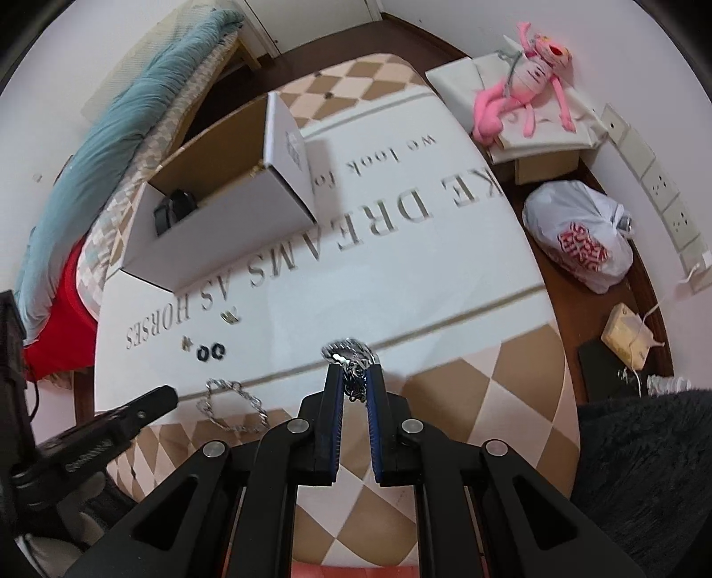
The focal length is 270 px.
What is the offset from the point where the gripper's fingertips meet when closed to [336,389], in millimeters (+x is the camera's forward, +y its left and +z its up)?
(-31, 8, 4)

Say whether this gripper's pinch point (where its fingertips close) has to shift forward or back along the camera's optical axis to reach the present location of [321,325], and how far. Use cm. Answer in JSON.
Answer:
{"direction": "forward", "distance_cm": 5.4}

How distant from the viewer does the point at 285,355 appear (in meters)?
0.18

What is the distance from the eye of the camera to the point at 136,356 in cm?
24.6

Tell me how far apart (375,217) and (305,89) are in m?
0.27

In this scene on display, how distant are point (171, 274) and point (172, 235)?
2.36 inches

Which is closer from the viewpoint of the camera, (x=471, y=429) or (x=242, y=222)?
(x=471, y=429)

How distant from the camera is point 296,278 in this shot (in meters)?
0.20

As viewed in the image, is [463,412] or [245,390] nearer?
[463,412]

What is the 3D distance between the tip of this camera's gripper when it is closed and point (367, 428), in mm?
48

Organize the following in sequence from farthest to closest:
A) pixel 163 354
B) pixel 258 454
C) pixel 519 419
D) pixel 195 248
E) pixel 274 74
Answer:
pixel 274 74
pixel 163 354
pixel 195 248
pixel 519 419
pixel 258 454

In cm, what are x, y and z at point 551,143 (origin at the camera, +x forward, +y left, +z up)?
(41.2, -43.6, 35.1)

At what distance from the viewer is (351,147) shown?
0.23 meters

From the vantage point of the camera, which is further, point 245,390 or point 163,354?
point 163,354

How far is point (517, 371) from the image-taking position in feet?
0.45

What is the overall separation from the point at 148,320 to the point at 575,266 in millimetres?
715

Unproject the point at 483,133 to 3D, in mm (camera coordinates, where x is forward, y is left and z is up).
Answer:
(422, -256, 334)

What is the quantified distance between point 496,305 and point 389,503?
14.0 centimetres

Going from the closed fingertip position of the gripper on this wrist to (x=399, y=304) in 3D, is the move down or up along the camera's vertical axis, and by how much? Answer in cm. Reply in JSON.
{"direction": "up", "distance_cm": 3.5}

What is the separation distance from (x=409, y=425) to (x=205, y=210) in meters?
0.17

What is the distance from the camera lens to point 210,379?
200mm

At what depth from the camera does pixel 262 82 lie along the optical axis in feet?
4.29

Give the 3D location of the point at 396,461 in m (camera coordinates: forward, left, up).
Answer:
(0.065, -0.012, -0.043)

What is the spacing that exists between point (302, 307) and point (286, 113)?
0.17 metres

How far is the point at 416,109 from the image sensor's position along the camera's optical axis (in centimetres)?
21.9

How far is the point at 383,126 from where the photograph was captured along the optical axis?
8.76 inches

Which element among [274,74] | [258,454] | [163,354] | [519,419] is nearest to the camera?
[258,454]
